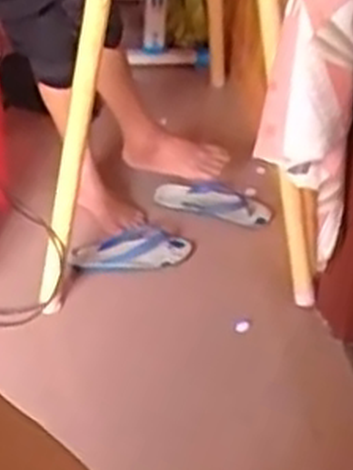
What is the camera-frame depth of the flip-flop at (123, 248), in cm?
180.9
